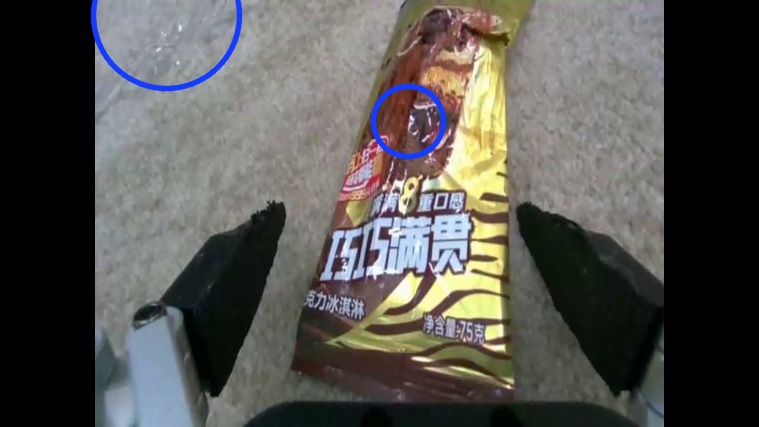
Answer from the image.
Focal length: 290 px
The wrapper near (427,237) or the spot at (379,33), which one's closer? the wrapper near (427,237)
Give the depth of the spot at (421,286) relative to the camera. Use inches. 3.7 inches
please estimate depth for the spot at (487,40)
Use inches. 4.9 inches
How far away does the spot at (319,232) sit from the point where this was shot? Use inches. 4.9 inches
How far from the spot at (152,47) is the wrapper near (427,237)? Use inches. 8.6 inches
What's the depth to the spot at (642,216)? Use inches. 4.2 inches
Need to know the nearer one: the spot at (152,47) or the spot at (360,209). the spot at (360,209)
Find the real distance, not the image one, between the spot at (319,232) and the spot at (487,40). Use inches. 3.8 inches
